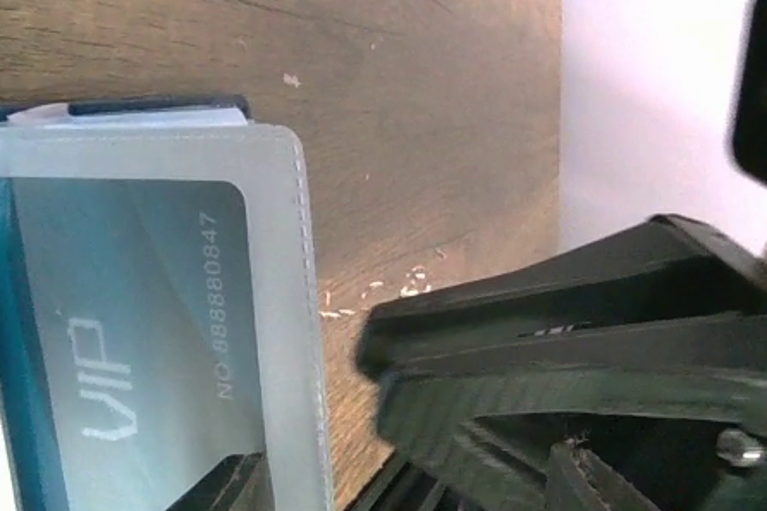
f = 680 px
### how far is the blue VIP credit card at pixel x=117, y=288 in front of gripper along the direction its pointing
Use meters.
Along where the gripper points, the separation between its tips and the blue VIP credit card at pixel x=117, y=288 is 0.015 m.

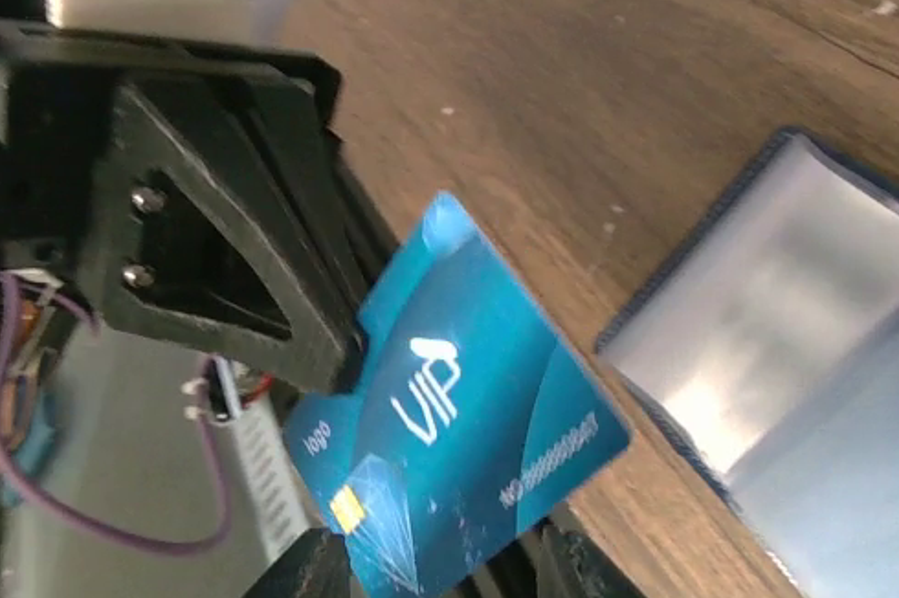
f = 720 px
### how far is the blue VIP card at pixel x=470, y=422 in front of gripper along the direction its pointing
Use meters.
Along where the gripper points, the separation between its tips and the blue VIP card at pixel x=470, y=422 is 0.037 m.

